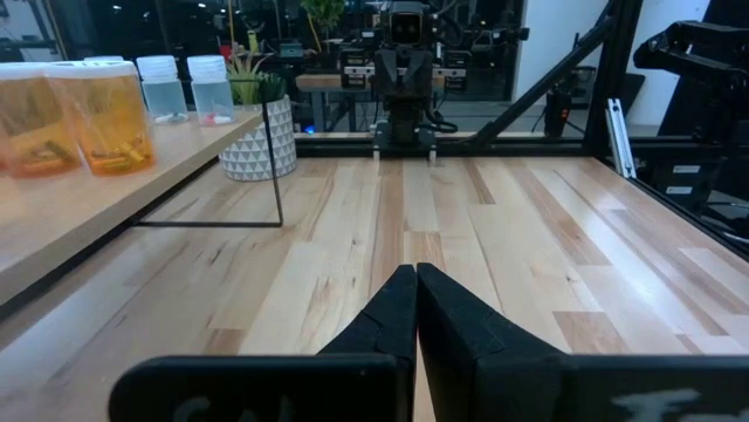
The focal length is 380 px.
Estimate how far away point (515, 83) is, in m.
3.864
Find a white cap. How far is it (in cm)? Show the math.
Location: (206, 66)
Edge pixels: (189, 67), (226, 67)
Span in pixels = 226 - 189 = 37 px
Real span ≈ 3.3 cm
Depth = focal length · real span / span in pixels = 380 · 3.3 / 37 = 33.9 cm
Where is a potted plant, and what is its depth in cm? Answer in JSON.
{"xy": [246, 157], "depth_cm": 61.9}
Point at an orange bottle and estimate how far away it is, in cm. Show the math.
Location: (38, 141)
Edge pixels: (40, 63), (40, 176)
Span in pixels = 176 - 63 = 113 px
Real span ≈ 7.0 cm
Depth = focal length · real span / span in pixels = 380 · 7.0 / 113 = 23.5 cm
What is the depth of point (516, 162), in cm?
70.6
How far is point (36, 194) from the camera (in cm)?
21.9
